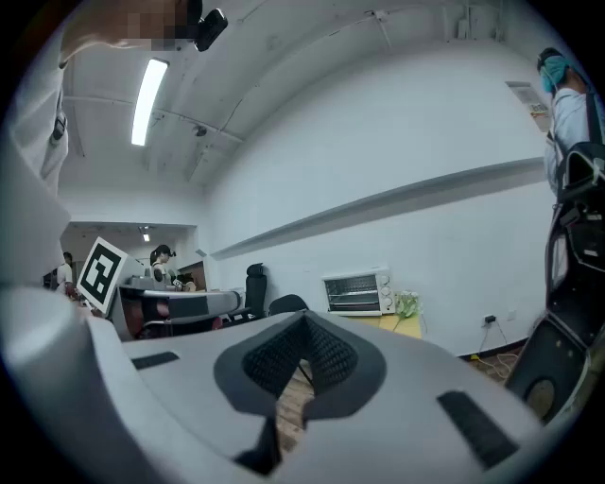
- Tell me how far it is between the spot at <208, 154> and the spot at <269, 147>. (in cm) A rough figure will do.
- 144 centimetres.
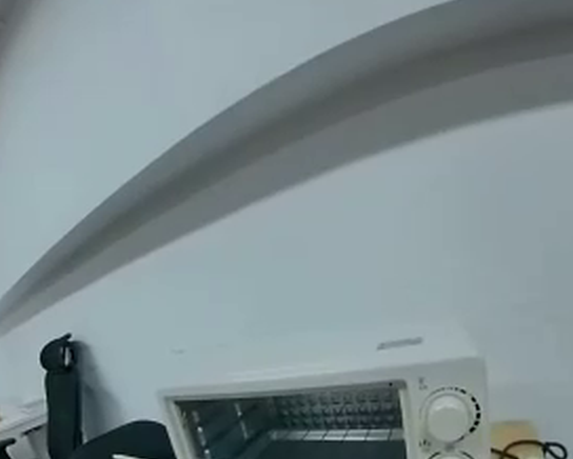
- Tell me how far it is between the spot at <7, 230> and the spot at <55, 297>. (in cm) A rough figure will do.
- 47 centimetres.
